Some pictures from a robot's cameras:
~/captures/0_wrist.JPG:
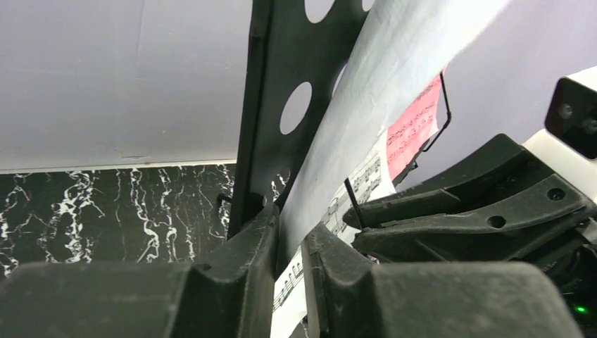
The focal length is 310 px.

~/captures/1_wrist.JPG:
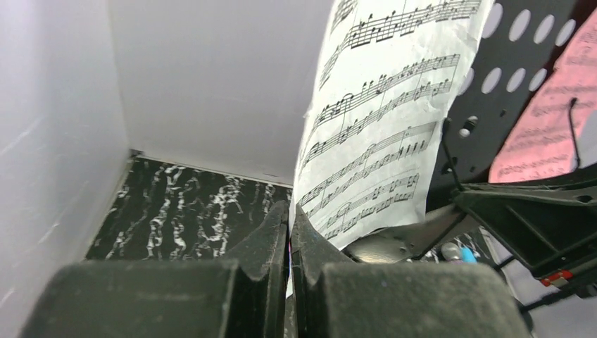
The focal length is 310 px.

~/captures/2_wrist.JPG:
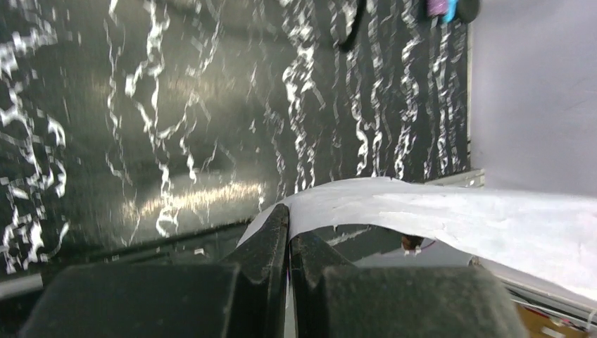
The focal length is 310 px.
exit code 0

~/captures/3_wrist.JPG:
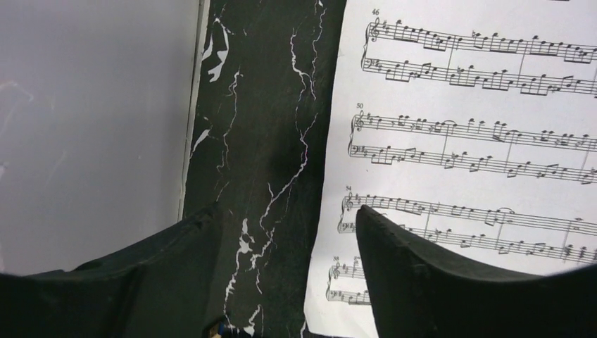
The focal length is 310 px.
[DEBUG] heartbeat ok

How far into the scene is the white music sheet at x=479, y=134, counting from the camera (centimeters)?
18.8 cm

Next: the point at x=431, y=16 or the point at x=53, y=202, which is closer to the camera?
The point at x=53, y=202

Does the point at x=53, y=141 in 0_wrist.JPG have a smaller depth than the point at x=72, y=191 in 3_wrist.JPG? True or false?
False

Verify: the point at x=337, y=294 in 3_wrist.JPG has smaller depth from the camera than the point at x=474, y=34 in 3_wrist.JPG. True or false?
False

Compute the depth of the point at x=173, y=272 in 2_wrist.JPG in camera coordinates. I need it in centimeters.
3.3 cm

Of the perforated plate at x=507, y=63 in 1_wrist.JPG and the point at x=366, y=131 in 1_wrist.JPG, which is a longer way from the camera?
The perforated plate at x=507, y=63 in 1_wrist.JPG

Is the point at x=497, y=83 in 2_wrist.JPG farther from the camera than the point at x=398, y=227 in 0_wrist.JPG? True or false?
True

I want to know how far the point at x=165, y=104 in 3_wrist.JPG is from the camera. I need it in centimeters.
19.7 cm

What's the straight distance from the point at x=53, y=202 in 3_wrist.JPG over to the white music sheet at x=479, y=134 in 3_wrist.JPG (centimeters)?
23.1 cm

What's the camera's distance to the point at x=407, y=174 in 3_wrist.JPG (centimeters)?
19.8 cm

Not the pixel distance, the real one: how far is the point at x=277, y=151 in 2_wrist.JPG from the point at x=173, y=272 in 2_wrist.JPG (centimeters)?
43.2 cm

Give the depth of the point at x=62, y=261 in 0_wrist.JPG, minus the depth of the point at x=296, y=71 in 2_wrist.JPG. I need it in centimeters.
8.9 cm

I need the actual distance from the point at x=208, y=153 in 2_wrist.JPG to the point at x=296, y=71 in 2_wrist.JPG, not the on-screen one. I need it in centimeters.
18.6 cm

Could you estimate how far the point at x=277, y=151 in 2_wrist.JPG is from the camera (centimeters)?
46.3 cm

